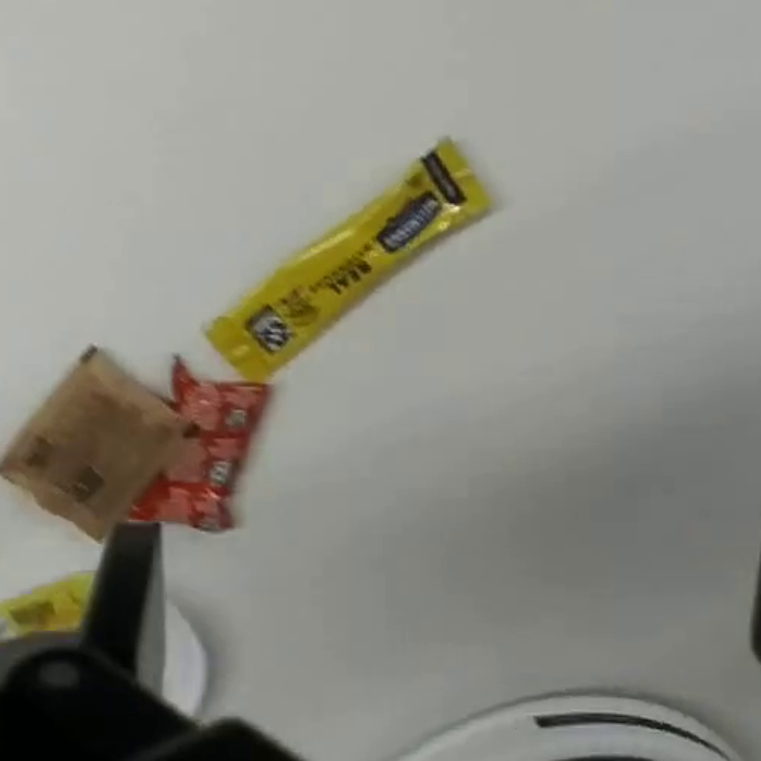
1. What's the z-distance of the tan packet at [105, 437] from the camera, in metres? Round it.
Maybe 0.40 m.
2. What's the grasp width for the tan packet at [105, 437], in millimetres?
About 48 mm.
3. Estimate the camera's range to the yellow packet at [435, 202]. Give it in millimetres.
The yellow packet at [435, 202] sits about 385 mm away.
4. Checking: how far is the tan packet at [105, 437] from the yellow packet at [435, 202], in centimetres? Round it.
Roughly 14 cm in a straight line.
